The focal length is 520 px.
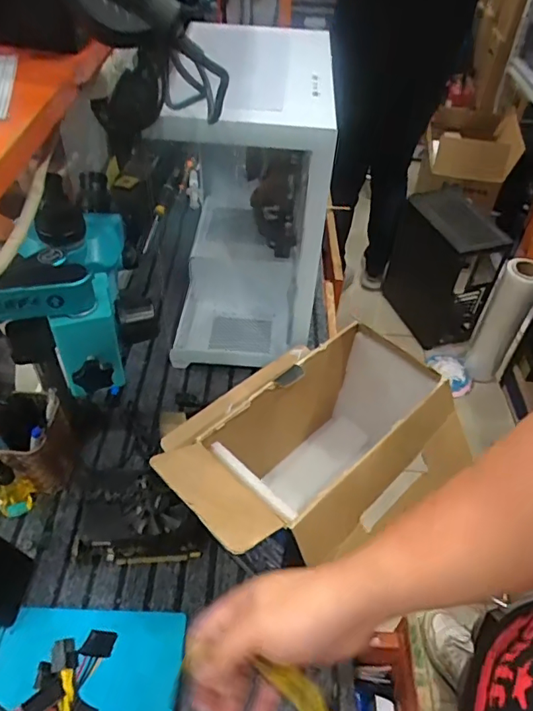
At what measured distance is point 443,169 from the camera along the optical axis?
2072 millimetres

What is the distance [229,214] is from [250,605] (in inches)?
27.63

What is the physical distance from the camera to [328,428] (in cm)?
73.7

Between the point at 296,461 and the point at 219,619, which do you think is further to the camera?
the point at 296,461

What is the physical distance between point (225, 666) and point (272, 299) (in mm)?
633

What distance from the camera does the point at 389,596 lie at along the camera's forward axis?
0.36 metres

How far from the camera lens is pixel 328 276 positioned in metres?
1.11

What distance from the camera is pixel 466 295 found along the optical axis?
1928 millimetres

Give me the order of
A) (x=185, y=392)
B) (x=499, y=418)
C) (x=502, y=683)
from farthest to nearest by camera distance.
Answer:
(x=499, y=418) → (x=185, y=392) → (x=502, y=683)

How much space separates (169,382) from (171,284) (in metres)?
0.30

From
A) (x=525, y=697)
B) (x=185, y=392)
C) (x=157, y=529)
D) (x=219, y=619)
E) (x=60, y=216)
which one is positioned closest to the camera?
(x=525, y=697)

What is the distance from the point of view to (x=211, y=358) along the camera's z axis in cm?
83.2

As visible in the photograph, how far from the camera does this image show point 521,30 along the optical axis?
1.90 m

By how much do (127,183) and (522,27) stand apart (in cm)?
168.3

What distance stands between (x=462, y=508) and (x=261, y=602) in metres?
0.15

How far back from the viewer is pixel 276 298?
2.976 feet

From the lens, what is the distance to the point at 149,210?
1.11 m

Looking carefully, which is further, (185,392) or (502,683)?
(185,392)

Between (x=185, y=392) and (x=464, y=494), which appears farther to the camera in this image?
(x=185, y=392)

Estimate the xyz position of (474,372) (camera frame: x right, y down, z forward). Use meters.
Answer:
(0.779, 0.063, 1.942)

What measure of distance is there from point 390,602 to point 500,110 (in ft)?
8.09

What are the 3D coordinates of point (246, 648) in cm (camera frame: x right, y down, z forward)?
(-1.4, 20.1, 35.7)

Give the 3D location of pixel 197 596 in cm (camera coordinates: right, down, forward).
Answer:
(-8.1, 28.1, 60.4)
